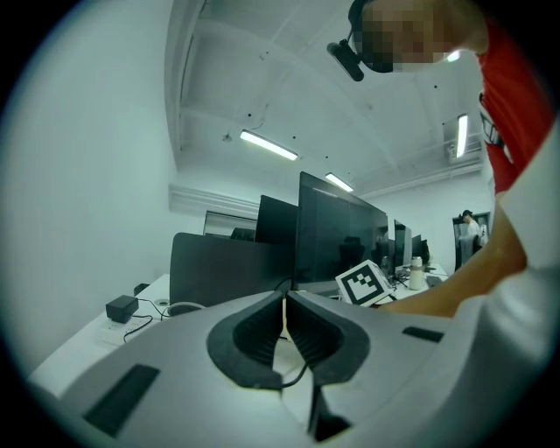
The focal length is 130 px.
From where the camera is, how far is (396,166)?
116.93 inches

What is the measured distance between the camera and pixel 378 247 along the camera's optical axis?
57.3cm

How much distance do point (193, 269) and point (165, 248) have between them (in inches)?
121.67

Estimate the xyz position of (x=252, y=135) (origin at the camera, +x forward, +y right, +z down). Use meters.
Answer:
(2.057, -0.517, -1.572)

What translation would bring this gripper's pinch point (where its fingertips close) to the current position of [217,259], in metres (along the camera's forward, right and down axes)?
(0.238, -0.191, 0.049)

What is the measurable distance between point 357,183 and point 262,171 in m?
3.225

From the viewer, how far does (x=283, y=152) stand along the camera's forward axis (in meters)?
2.466

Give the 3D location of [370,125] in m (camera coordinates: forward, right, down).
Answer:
(2.072, 1.863, -2.060)

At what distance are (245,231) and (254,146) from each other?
2.696 meters

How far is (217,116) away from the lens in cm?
204.5

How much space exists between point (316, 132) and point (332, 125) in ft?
1.292

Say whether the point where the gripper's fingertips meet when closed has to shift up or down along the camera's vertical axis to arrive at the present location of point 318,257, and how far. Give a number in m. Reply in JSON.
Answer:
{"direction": "down", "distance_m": 0.049}

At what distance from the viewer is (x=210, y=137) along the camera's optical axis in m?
2.589

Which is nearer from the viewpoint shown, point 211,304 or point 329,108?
point 211,304

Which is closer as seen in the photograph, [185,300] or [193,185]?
[185,300]

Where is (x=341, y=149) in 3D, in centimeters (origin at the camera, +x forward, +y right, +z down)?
(288.7, 150.5, -187.1)

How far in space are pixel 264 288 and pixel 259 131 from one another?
3169 millimetres

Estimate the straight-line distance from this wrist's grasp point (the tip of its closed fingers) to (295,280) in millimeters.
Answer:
257

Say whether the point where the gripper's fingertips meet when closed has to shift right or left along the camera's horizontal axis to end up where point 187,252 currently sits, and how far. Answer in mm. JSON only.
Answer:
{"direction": "left", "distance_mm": 258}

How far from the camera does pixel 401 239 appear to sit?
79.6 cm

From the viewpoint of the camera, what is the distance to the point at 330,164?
3.502 metres

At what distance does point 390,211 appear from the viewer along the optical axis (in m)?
3.344

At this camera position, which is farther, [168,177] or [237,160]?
[237,160]

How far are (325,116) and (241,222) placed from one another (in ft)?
10.838

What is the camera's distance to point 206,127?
2.310 m

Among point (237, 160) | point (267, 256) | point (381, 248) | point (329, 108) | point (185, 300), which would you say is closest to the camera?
point (185, 300)

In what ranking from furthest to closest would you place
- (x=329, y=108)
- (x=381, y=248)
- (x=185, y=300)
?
(x=329, y=108) → (x=381, y=248) → (x=185, y=300)
